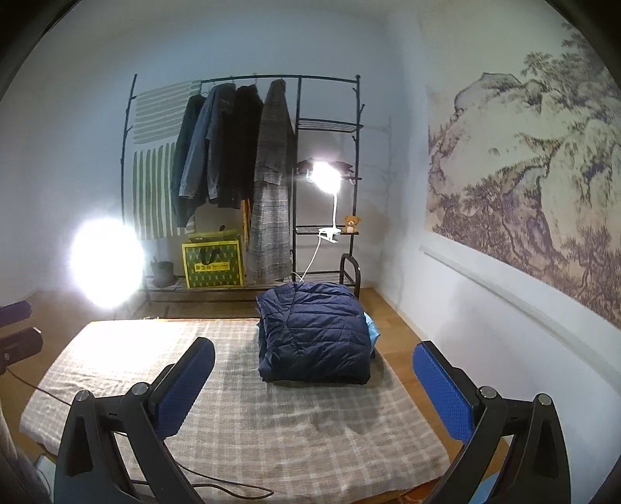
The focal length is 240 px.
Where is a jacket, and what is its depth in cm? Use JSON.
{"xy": [314, 330], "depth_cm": 59.3}
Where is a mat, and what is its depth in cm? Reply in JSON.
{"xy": [241, 423], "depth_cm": 42.5}
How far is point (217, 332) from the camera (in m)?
0.747
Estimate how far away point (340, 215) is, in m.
1.493
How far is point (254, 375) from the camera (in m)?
0.579
